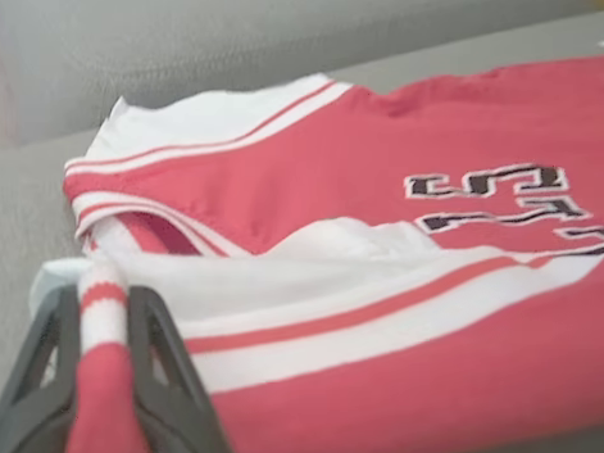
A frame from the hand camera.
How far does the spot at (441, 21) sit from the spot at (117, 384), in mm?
623 millimetres
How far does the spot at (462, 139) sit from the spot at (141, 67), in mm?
308 millimetres
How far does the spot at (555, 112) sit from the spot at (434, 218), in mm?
132 millimetres
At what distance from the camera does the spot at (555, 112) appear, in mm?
359 millimetres
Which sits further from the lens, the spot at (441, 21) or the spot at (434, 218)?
the spot at (441, 21)
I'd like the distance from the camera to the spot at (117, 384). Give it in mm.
78 millimetres
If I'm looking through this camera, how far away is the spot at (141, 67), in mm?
536 millimetres
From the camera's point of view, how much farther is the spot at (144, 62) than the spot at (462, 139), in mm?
209 millimetres
